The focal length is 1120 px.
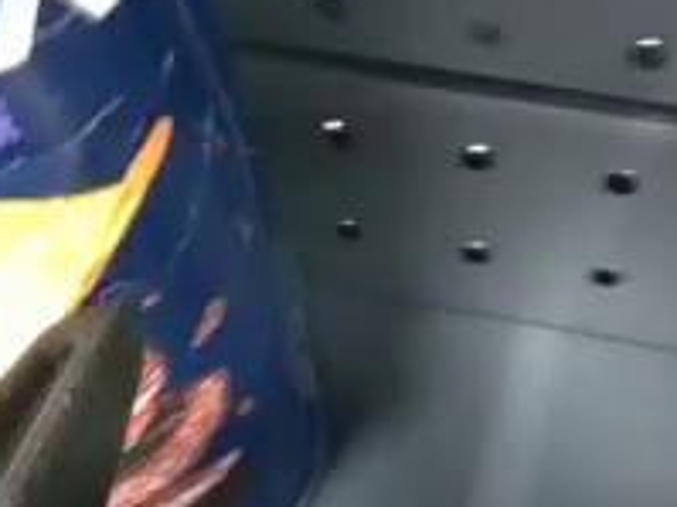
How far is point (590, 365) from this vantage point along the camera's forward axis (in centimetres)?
20.7

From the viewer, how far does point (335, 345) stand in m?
0.212

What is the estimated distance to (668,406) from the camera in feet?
0.658

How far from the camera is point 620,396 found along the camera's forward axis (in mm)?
203

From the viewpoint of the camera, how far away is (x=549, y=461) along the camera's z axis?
197 mm

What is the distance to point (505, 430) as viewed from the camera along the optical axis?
0.201 m
